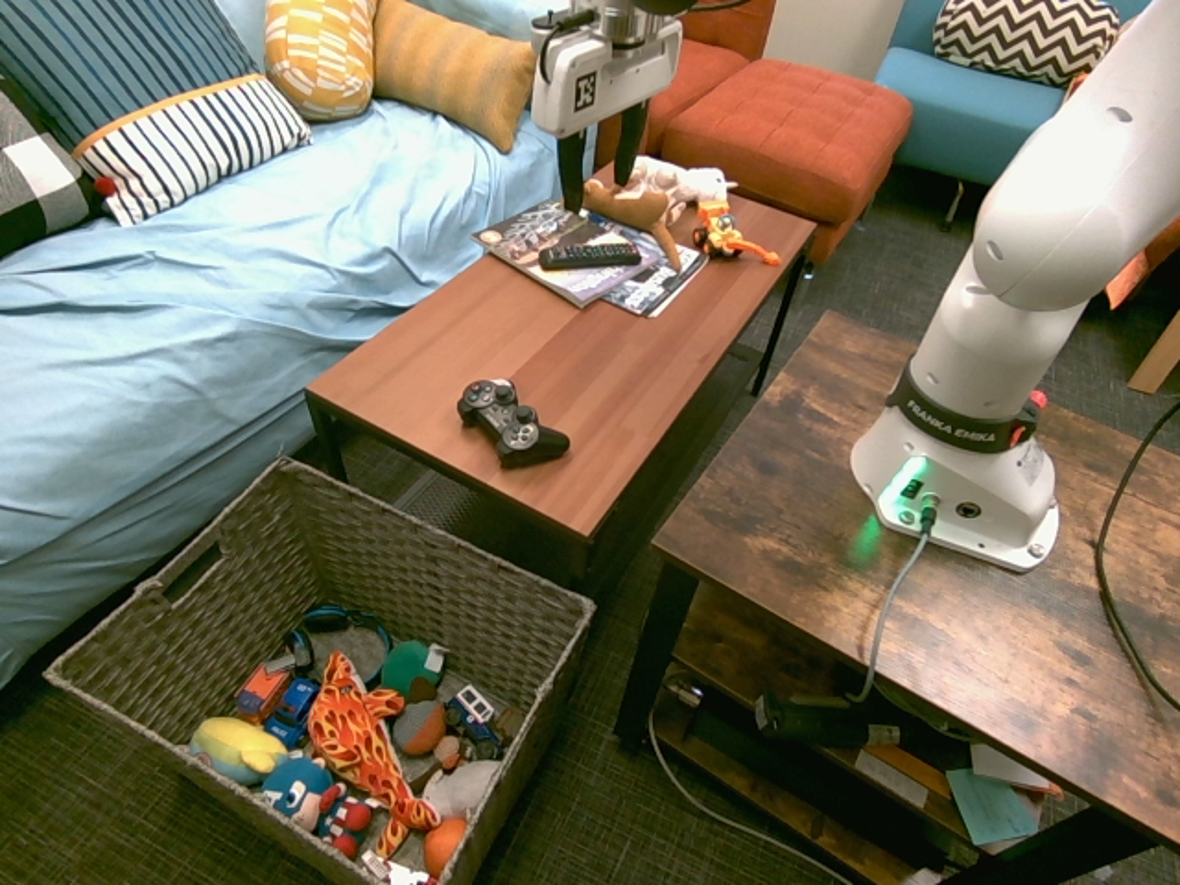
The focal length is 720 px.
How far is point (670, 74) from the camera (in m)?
0.762
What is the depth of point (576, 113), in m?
0.666
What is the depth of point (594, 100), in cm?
67.9
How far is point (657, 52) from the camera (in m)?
0.728
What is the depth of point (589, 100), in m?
0.672
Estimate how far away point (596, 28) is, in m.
0.641
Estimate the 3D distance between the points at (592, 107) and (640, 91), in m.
0.081
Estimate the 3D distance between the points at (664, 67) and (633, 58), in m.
0.061
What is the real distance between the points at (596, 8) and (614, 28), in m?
0.022
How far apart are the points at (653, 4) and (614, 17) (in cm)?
11.6
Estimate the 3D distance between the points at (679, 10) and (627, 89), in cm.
18.6
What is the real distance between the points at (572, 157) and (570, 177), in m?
0.025
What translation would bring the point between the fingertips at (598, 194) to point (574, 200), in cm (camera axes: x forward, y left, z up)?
-4.0, 2.6, -1.9
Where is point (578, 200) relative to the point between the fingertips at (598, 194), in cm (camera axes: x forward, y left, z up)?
-4.3, 2.2, -2.1
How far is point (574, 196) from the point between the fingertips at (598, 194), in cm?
5.3
